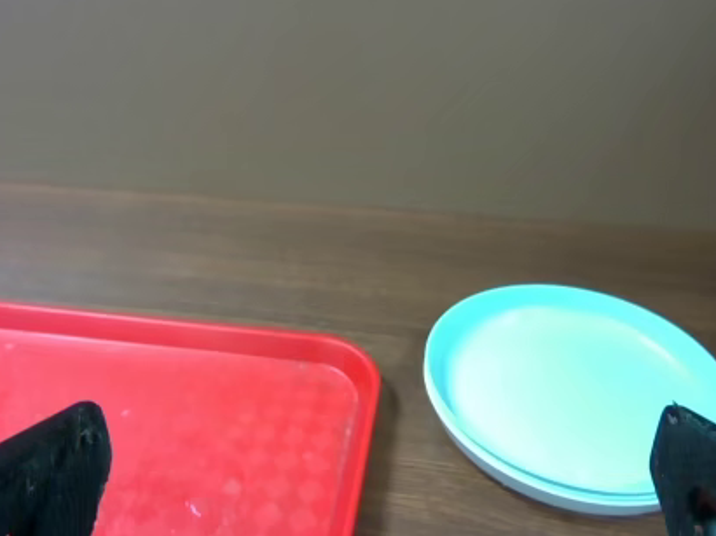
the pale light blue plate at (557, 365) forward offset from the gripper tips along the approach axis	24 centimeters.
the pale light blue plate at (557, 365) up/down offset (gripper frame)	18 centimeters down.
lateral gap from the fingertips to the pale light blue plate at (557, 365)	12 centimeters right.
